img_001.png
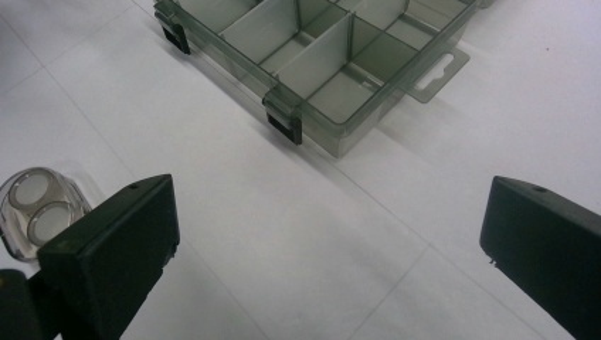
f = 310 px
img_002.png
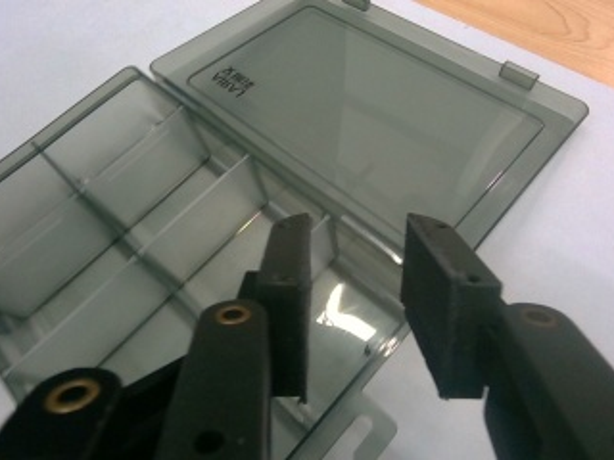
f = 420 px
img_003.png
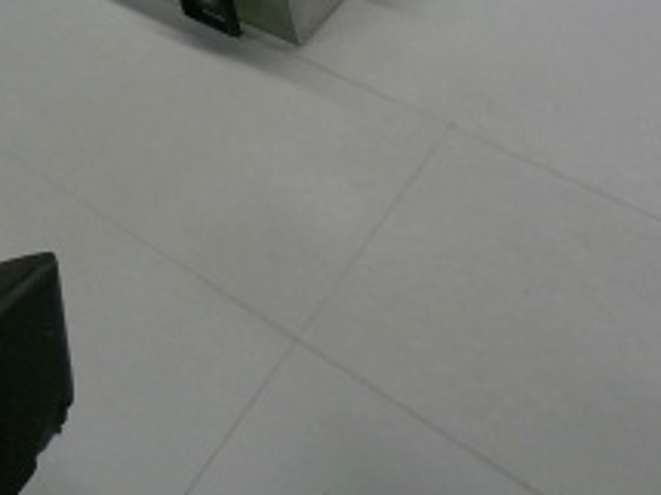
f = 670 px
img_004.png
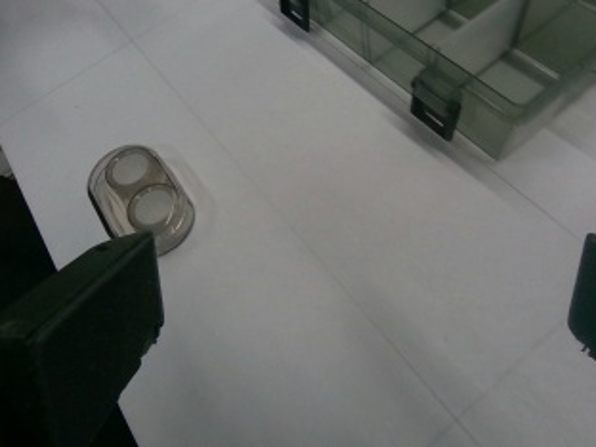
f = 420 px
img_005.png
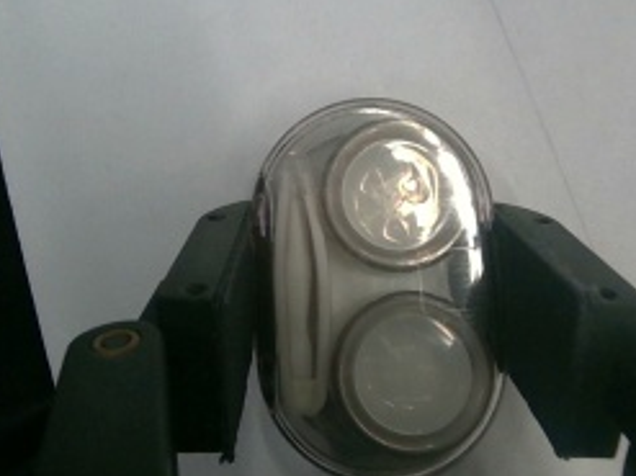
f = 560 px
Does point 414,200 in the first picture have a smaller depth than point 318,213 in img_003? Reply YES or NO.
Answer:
YES
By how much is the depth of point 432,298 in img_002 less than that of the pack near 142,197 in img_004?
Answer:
0.127 m
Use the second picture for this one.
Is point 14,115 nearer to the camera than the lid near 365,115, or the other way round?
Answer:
The lid near 365,115
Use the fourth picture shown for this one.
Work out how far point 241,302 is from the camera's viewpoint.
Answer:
0.194 m
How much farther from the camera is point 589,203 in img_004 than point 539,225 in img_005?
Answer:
0.090 m
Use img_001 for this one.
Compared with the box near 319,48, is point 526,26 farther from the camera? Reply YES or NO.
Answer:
YES
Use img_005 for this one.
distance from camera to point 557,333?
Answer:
0.073 m
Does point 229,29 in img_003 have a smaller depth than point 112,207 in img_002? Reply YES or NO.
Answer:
NO
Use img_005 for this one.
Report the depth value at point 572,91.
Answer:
0.114 m
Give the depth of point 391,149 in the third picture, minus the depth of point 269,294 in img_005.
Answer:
0.144 m
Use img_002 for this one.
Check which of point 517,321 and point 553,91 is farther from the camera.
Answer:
Point 553,91
